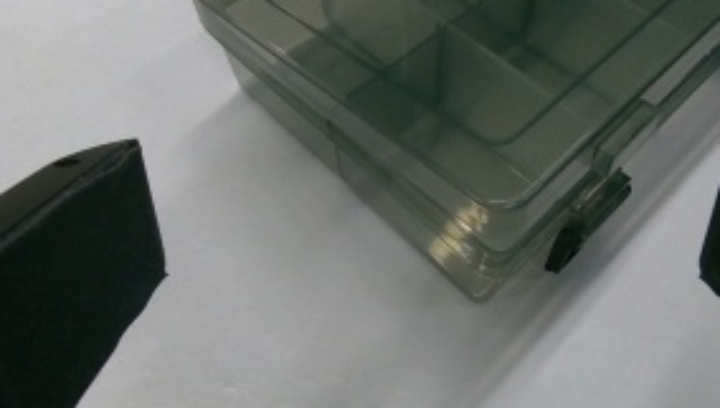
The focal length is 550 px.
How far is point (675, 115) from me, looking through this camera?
19.8 cm

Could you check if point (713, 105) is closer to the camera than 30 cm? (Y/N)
Y

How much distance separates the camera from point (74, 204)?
7.1 cm

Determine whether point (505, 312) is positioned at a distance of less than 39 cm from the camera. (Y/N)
Y

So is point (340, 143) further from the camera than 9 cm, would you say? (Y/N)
Y

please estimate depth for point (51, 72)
23.0 cm

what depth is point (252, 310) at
17.3 cm

